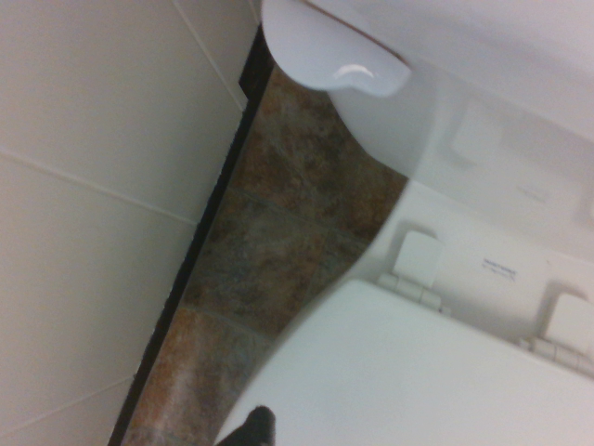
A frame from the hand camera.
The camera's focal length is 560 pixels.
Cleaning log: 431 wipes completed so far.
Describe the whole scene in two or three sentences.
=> The camera looks down at a white toilet with its seat lid closed, standing beside a pale tiled wall. The floor has mottled brown and grey tiles, with a dark strip along the base of the wall. A small dark tip, probably part of the gripper, pokes in at the bottom edge.
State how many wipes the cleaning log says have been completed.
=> 431 wipes
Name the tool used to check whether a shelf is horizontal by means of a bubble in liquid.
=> A spirit level
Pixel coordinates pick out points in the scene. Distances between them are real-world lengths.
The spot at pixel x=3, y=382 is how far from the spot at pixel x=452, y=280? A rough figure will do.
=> 16 inches
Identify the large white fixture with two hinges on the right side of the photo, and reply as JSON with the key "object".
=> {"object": "toilet"}
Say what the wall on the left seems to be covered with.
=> Pale, glossy tiles, probably ceramic
